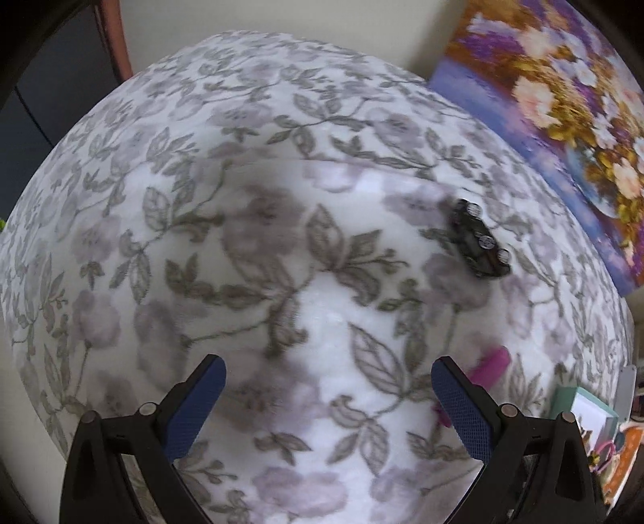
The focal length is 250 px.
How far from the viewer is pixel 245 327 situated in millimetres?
150

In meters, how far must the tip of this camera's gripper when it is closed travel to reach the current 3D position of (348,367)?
0.03

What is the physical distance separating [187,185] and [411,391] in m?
0.24

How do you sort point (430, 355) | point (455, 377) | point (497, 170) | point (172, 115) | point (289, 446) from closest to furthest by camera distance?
point (455, 377) < point (289, 446) < point (430, 355) < point (172, 115) < point (497, 170)

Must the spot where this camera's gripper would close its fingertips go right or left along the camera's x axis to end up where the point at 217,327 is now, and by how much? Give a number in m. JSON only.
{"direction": "left", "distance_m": 0.070}

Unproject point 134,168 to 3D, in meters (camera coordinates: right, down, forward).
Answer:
(-0.193, -0.116, 0.173)

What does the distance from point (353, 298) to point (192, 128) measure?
23.5cm

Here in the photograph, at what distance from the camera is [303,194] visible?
0.594 feet

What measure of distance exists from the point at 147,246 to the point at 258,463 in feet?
0.58

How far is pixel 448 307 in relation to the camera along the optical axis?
171 millimetres

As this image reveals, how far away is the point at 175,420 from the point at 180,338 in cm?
9.4

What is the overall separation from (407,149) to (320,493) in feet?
1.00

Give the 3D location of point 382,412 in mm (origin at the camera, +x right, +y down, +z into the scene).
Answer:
(38, 85, 145)

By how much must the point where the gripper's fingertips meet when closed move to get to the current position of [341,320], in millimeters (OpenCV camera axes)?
(10, -11, 29)

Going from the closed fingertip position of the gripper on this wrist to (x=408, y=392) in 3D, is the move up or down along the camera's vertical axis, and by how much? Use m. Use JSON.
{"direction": "down", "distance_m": 0.039}

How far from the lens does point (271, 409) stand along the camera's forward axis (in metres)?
0.14

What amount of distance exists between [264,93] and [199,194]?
0.526ft

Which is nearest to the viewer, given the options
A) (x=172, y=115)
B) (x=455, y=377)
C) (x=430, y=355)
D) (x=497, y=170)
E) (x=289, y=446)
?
(x=455, y=377)

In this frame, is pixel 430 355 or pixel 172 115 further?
pixel 172 115

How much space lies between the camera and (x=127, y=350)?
0.433 ft

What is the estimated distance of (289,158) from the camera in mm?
191

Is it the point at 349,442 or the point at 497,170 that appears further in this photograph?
the point at 497,170

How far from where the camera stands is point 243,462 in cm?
12.4

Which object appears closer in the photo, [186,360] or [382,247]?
[186,360]

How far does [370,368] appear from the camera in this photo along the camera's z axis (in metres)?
0.15

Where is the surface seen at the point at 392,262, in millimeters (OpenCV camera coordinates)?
(49, -16, 175)

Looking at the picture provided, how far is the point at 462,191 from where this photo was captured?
19.0 cm
